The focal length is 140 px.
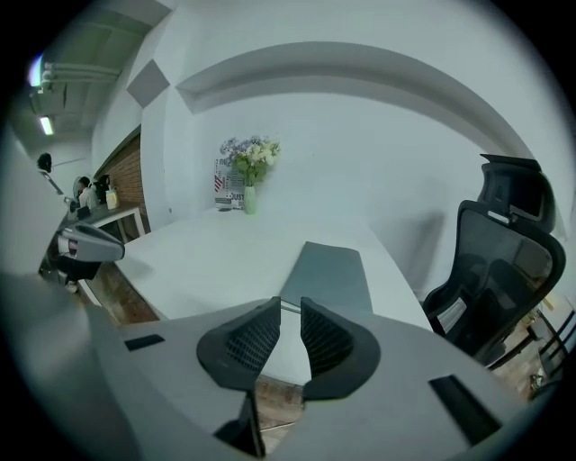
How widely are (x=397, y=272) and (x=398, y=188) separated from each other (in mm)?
417

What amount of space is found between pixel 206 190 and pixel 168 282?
2.283 feet

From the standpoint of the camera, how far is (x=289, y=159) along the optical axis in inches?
22.53

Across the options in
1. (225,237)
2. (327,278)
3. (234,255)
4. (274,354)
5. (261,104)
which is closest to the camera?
(274,354)

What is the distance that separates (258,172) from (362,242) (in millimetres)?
487

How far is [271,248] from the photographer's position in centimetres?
36.2

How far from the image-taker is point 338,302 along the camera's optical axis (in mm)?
200

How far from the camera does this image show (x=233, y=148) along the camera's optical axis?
450 millimetres

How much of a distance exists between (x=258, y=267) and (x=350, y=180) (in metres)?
0.512

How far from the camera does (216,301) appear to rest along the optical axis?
19.4cm

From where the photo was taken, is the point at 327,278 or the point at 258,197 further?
the point at 258,197

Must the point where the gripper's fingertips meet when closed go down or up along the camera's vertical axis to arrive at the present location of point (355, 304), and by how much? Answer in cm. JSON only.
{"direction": "down", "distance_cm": 6.9}

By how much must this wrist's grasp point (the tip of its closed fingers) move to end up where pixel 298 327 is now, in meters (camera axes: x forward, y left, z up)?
(0.062, -0.020, -0.085)

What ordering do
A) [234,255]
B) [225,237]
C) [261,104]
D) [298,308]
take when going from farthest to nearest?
[261,104] > [225,237] > [234,255] > [298,308]

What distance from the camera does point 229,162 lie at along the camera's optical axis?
499 millimetres

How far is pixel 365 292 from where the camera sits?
218mm

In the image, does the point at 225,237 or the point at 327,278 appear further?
the point at 225,237

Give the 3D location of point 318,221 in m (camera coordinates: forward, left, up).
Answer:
(0.604, -0.130, 0.043)

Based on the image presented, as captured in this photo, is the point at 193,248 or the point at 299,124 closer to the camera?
the point at 193,248

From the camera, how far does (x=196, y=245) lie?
1.117 feet

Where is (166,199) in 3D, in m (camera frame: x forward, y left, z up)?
(0.616, 0.707, 0.179)

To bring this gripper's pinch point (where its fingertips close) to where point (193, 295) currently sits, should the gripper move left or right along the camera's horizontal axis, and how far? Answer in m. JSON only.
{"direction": "left", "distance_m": 0.159}

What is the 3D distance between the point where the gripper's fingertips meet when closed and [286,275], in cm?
16.7

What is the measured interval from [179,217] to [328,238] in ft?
2.842

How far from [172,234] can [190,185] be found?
1.691 feet

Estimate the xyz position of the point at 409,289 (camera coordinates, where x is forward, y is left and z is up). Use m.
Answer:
(0.222, -0.260, -0.128)

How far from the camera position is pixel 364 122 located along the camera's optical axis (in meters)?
0.434
